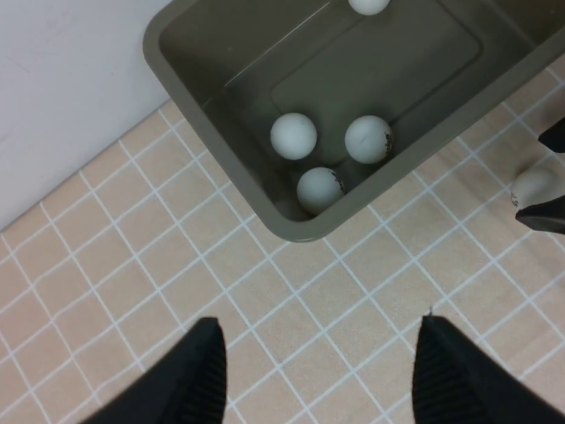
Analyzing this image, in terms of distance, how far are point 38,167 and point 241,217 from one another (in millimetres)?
187

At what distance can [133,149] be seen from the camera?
526mm

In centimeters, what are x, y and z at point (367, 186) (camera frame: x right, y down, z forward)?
(5.9, -1.7, 37.2)

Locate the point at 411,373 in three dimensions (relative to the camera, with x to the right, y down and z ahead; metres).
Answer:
(0.101, 0.127, 0.423)

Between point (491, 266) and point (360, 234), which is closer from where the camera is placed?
point (491, 266)

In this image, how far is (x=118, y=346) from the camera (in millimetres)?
481

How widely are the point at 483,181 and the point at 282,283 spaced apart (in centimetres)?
18.8

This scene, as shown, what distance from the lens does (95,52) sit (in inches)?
17.29

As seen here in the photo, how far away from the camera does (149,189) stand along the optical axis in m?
0.512

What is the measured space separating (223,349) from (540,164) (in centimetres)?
40.2

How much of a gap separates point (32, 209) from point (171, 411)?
50.7 centimetres

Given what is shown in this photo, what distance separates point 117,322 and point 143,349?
35mm

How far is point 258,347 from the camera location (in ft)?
1.490

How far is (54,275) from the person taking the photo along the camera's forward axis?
20.12 inches

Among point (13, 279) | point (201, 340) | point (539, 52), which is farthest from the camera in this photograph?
point (13, 279)

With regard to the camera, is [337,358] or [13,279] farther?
[13,279]

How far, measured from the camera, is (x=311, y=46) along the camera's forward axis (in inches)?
20.04

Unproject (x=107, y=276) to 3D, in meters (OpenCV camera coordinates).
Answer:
(-0.158, 0.059, 0.499)

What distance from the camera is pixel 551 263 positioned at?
419 millimetres

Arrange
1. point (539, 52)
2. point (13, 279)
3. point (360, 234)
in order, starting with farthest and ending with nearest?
point (13, 279)
point (360, 234)
point (539, 52)

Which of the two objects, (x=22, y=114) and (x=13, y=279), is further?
(x=13, y=279)

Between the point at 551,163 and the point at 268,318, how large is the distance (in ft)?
0.872

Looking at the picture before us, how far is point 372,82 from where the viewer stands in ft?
1.598
